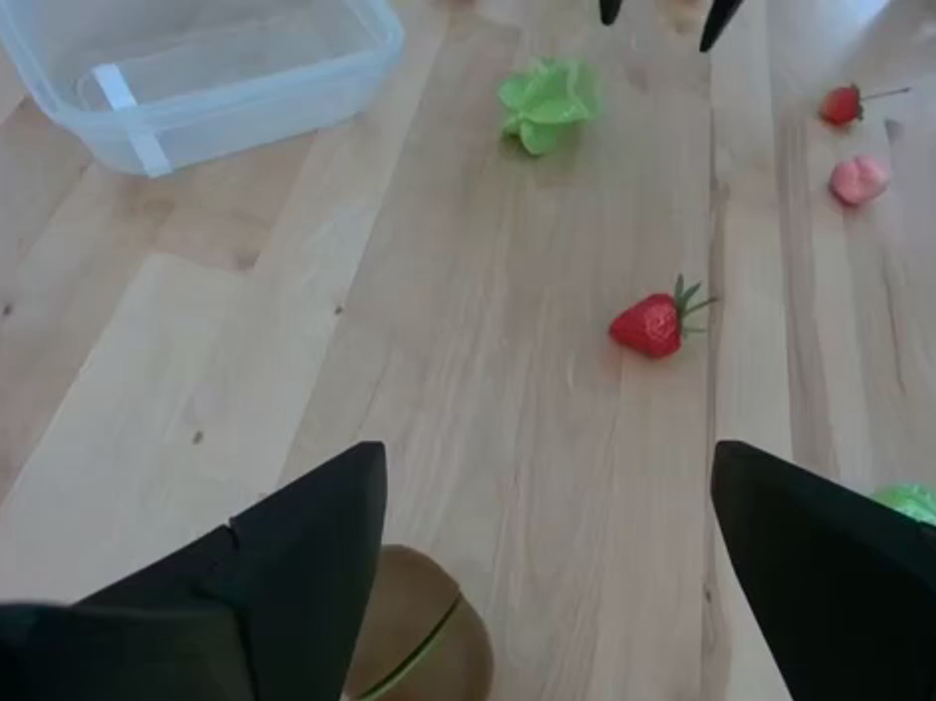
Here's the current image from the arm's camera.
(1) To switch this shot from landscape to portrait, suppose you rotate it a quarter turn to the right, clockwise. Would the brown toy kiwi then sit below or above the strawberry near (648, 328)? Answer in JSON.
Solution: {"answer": "above"}
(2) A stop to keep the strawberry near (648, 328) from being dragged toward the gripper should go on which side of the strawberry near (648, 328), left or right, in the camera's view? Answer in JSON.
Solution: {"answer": "left"}
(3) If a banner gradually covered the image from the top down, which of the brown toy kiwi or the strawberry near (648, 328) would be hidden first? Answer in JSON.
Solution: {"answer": "the strawberry"}
